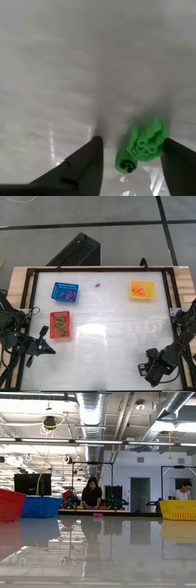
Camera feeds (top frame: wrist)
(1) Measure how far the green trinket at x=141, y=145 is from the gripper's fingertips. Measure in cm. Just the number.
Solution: 1.1
